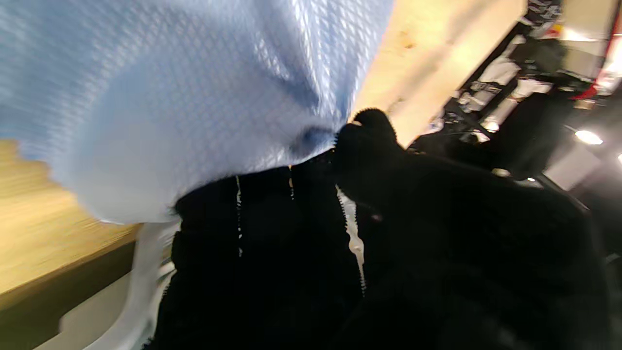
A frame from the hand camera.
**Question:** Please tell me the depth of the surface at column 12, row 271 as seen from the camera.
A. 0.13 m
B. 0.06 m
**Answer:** A

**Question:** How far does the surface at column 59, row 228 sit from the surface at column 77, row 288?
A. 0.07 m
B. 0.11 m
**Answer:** A

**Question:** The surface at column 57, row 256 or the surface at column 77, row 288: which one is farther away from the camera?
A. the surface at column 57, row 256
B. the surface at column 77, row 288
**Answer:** B

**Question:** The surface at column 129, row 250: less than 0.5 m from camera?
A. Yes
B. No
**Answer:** A

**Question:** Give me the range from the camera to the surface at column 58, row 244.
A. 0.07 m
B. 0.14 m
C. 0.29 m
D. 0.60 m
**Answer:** B

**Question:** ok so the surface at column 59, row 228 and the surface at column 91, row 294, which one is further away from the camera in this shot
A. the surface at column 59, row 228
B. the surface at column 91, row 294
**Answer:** B

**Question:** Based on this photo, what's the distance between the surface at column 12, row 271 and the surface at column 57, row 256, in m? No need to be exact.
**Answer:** 0.02 m

